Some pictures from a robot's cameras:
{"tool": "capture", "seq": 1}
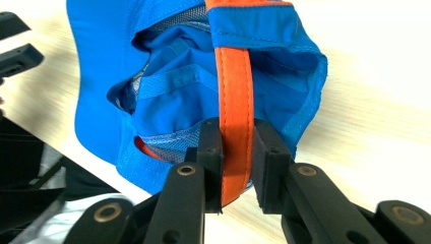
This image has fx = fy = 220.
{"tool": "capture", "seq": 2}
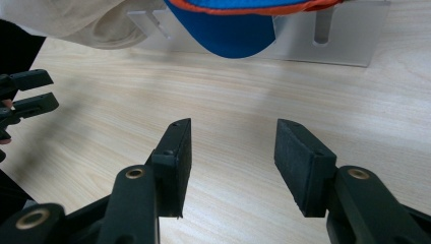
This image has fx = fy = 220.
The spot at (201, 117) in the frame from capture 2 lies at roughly 23 cm from the camera.
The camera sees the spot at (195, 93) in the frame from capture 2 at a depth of 24 cm.
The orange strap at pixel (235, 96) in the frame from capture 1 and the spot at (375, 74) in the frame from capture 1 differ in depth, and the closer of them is the orange strap at pixel (235, 96) in the frame from capture 1.
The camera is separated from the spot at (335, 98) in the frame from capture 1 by 15 cm.
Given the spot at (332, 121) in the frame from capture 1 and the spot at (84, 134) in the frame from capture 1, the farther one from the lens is the spot at (84, 134) in the frame from capture 1.
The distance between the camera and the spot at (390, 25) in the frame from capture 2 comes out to 17 cm.
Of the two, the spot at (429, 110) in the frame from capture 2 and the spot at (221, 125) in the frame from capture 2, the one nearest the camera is the spot at (429, 110) in the frame from capture 2.
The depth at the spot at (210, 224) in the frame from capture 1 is 19 cm.
